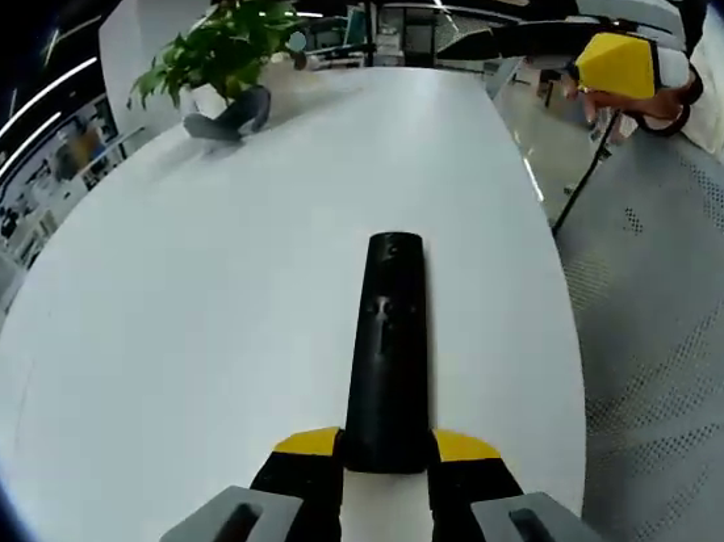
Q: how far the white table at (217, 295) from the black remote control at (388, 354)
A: about 0.138 m
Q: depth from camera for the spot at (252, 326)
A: about 0.165 m
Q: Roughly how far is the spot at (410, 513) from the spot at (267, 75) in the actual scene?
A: about 0.615 m
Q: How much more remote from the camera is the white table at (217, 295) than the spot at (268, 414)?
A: about 0.058 m
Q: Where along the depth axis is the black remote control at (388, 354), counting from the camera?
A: about 0.117 m
